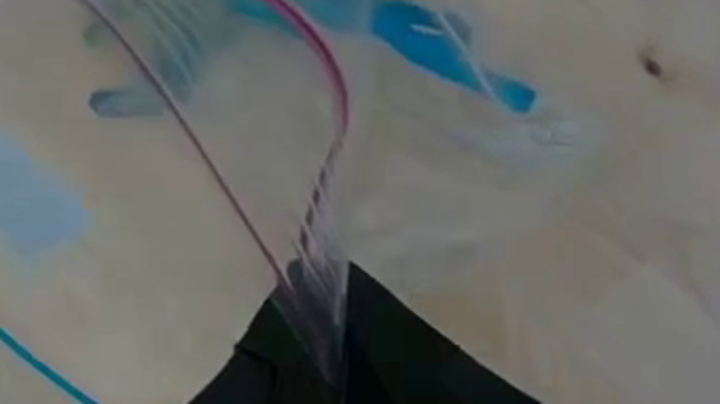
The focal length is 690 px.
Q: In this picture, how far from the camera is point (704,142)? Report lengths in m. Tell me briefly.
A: Approximately 0.252 m.
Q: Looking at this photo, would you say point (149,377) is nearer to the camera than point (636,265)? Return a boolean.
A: false
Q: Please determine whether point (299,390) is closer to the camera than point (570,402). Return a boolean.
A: true
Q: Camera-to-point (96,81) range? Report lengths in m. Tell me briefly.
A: 0.308 m, roughly.
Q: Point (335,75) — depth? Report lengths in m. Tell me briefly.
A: About 0.276 m.
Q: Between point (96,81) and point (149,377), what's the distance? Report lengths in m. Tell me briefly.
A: About 0.149 m apart.
